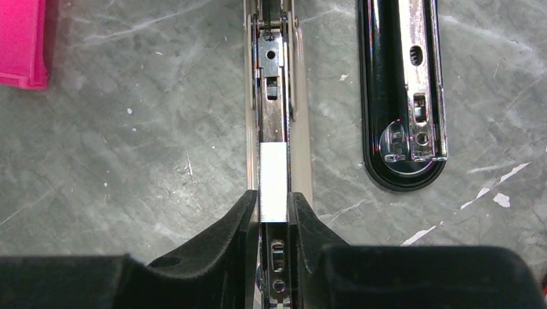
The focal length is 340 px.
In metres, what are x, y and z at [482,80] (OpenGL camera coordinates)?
(0.109, 0.039, -0.172)

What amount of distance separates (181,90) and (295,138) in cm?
7.0

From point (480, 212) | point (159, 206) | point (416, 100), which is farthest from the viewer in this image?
point (159, 206)

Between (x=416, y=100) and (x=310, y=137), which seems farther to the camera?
(x=310, y=137)

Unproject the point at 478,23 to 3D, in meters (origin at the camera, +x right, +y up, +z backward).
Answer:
(0.107, 0.069, -0.172)

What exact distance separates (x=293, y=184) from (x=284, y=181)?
0.095 ft

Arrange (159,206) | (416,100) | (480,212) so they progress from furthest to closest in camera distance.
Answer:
(159,206), (480,212), (416,100)

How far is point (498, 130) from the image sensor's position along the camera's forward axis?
17.1cm

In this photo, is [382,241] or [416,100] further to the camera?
[382,241]

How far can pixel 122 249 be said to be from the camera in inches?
7.79

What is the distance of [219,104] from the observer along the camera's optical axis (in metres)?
0.190

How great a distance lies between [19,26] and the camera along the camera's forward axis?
0.187 meters

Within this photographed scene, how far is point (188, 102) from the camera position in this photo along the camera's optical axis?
0.192 meters

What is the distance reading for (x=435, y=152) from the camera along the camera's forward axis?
0.481 feet

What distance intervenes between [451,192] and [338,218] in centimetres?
6.1

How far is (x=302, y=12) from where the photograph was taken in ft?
0.601

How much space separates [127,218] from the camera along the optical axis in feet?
0.647

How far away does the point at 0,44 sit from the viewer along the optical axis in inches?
7.42

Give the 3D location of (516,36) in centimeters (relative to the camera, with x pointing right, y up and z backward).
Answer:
(12.6, 6.1, -16.9)

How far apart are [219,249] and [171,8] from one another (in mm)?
157

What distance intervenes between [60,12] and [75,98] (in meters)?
0.050

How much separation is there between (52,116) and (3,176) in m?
0.047

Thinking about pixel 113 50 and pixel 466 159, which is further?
pixel 113 50
